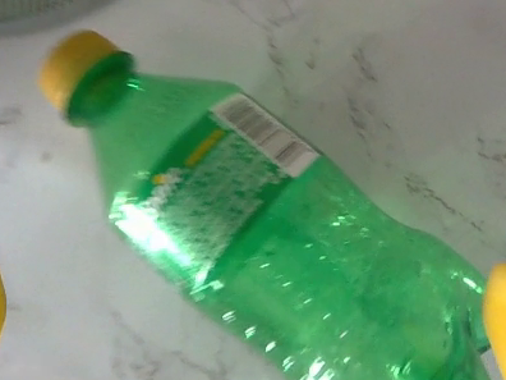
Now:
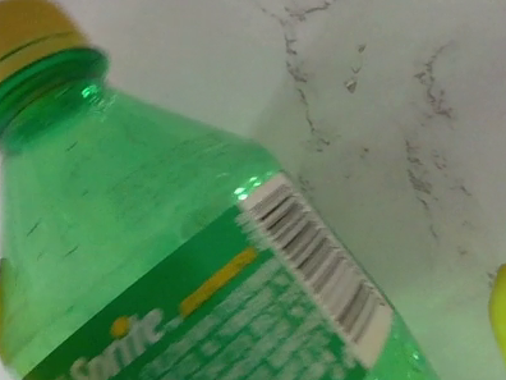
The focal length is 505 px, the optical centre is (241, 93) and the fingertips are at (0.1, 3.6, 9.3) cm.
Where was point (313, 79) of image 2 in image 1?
[287, 62]
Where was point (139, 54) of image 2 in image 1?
[174, 52]
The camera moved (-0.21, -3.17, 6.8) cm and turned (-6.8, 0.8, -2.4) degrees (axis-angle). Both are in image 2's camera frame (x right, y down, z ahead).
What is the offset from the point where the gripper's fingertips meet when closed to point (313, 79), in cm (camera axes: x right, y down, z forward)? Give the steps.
Match in image 1: (287, 62)
Lens distortion: small
Corrected for the turn = (287, 62) rotated by (6.8, -0.8, 2.4) degrees = (283, 3)
Parallax in y = 3 − 79 = -76 px
Pixels from centre = 3 − 93 = -90 px
Depth = (focal length × move down − pixels from centre × move ahead) / parallax = (505 × (-3.17) − (-90) × 6.8) / (-76) = (-1600.85 − (-612)) / (-76) = -988.85 / (-76) = 13.0 cm
Right of the camera = (x − centre x) × depth / focal length = (313 − 241) × 13.0 / 505 = 1.9 cm
Down from the camera = (y − centre y) × depth / focal length = (79 − 93) × 13.0 / 505 = -0.4 cm
From the fingertips = (right, down, depth) − fingertips = (1.9, -0.4, 13.0) − (0.1, 3.6, 9.3) = (1.8, -4.0, 3.7) cm
Would closing now pinch that exact spot? no
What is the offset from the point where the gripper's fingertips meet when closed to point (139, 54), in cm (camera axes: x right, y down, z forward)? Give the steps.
Match in image 1: (174, 52)
Lens distortion: small
Corrected for the turn = (174, 52) rotated by (6.8, -0.8, 2.4) degrees = (169, -12)
Parallax in y = -12 − 54 = -66 px
Pixels from centre = -12 − 93 = -105 px
Depth = (focal length × move down − pixels from centre × move ahead) / parallax = (505 × (-3.17) − (-105) × 6.8) / (-66) = (-1600.85 − (-714)) / (-66) = -886.85 / (-66) = 13.4 cm
Right of the camera = (x − centre x) × depth / focal length = (139 − 241) × 13.4 / 505 = -2.7 cm
Down from the camera = (y − centre y) × depth / focal length = (54 − 93) × 13.4 / 505 = -1.0 cm
From the fingertips = (right, down, depth) − fingertips = (-2.7, -1.0, 13.4) − (0.1, 3.6, 9.3) = (-2.8, -4.6, 4.1) cm
Would closing now pinch that exact spot? no
